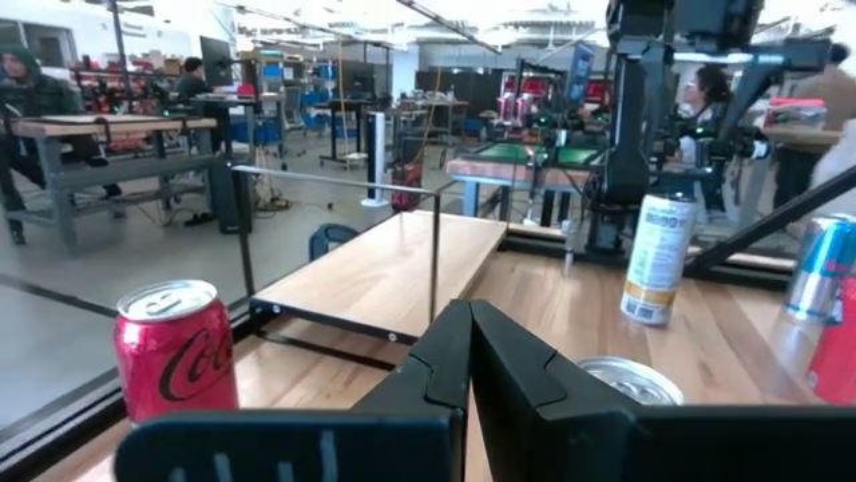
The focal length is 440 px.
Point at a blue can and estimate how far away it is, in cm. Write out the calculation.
Position in the image: (827, 248)
Edges: (810, 320), (837, 215)
Span in pixels = √((837 - 810)² + (320 - 215)²) = 108 px
True span ≈ 13.6 cm
Depth = focal length · true span / span in pixels = 440 · 13.6 / 108 = 55.4 cm
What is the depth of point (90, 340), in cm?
191.1
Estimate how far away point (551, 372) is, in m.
0.07
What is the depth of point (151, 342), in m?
0.25
